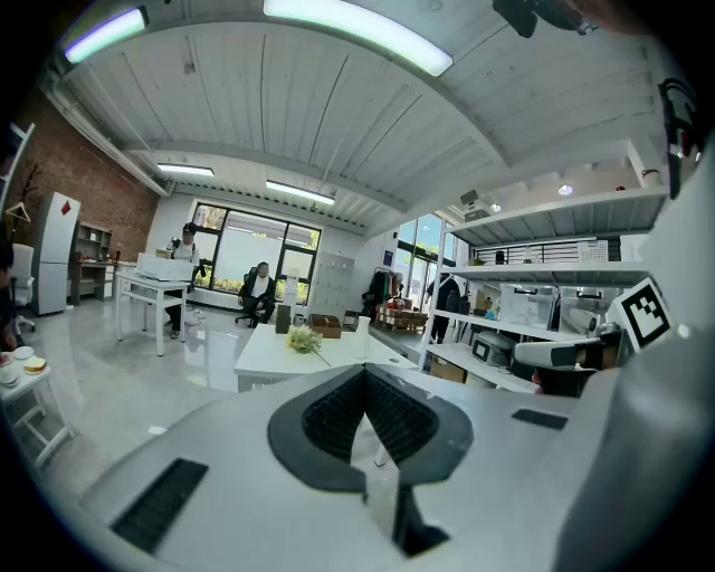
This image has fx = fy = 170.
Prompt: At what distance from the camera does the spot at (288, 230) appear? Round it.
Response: Maybe 420 cm.

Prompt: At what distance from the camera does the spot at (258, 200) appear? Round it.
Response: Maybe 349 cm.

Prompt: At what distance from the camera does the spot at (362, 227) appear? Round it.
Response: Maybe 468 cm.

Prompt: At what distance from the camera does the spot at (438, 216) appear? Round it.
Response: Maybe 627 cm.

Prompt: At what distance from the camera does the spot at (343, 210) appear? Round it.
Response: Maybe 385 cm.

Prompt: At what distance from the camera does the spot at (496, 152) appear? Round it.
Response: Maybe 120 cm.

